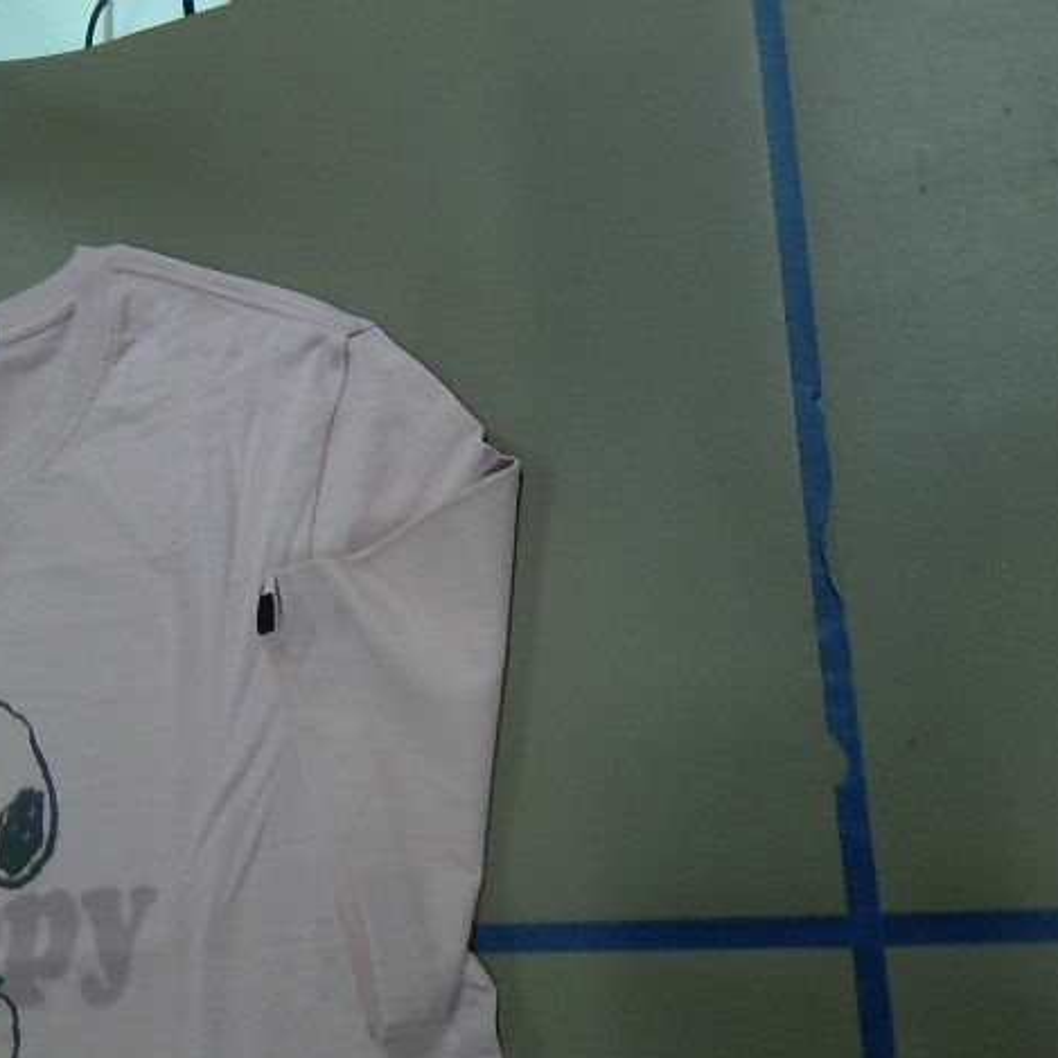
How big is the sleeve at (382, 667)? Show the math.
True size ≈ 22.2 cm
Edge pixels: (352, 968), (413, 362)
Size in the image = sqrt((413 - 352)^2 + (968 - 362)^2) = 609 px
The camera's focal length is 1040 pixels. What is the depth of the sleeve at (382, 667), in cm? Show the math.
Distance = focal length * true size / size in the image = 1040 * 22.2 / 609 = 37.9 cm
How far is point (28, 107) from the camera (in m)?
0.491
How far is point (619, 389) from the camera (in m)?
0.383
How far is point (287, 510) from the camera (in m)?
0.414
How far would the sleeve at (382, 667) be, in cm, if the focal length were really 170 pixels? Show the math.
Distance = focal length * true size / size in the image = 170 * 22.2 / 609 = 6.2 cm
